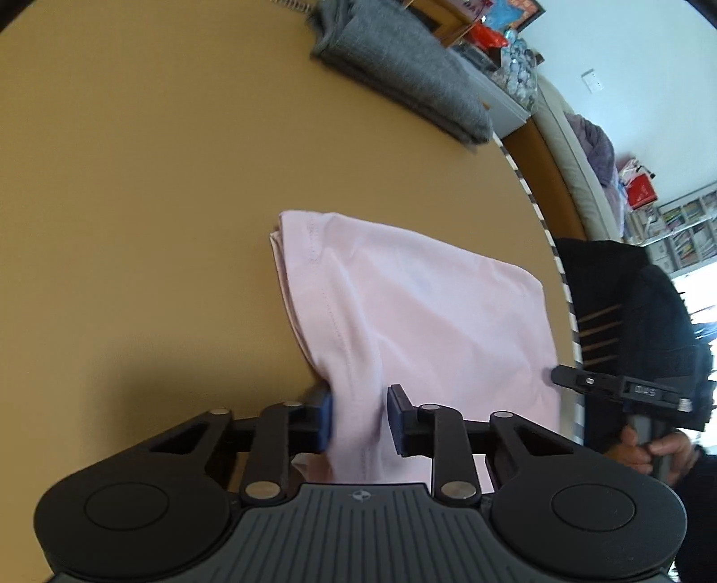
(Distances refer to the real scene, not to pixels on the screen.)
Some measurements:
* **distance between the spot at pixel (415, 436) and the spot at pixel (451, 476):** 3.7 centimetres
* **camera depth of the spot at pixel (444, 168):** 29.6 centimetres
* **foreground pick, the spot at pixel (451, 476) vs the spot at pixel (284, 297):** the spot at pixel (451, 476)
